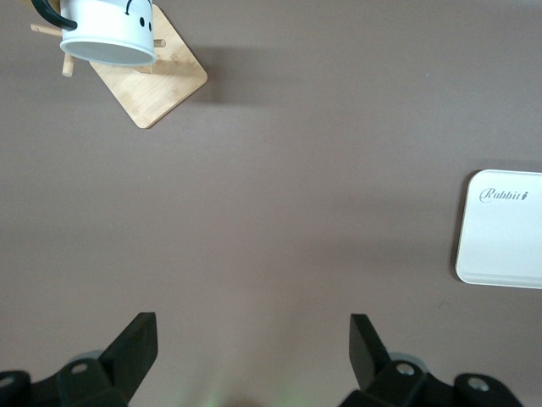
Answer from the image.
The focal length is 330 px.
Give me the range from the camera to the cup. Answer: roughly 321 millimeters
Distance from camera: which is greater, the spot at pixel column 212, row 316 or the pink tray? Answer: not in this picture
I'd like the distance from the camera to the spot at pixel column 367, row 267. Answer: roughly 644 millimeters
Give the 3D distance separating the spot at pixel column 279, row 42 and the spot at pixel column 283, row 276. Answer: roughly 438 millimeters
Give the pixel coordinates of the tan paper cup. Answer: not in this picture
